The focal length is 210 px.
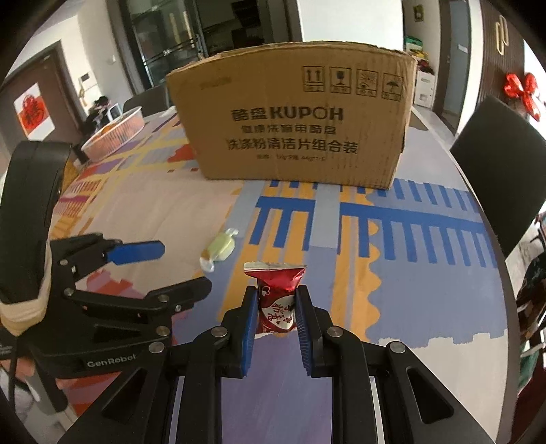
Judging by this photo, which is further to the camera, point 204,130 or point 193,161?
point 193,161

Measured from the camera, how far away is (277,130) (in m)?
0.183

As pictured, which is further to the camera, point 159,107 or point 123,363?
point 159,107

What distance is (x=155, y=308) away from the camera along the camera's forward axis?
9.5 cm

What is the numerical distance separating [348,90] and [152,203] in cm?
27.4

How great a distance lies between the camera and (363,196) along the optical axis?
0.211m

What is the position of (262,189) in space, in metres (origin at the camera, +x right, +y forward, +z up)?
(-0.015, 0.237, 0.052)

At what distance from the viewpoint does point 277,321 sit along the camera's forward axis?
111mm

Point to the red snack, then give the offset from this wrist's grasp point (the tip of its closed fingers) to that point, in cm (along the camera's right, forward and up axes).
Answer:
(275, 300), offset (-0.2, -1.8, 0.1)

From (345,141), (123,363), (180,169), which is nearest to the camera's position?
(123,363)

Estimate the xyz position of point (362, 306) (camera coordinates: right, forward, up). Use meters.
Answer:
(0.066, 0.144, -0.054)

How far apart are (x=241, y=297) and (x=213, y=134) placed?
0.166m

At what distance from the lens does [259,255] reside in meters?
0.185

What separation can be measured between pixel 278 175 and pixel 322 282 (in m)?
0.132

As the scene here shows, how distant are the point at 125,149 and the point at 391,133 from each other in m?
0.630

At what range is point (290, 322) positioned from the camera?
0.113 m

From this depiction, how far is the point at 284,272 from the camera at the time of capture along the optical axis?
0.374 feet

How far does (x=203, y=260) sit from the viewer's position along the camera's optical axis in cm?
18.2
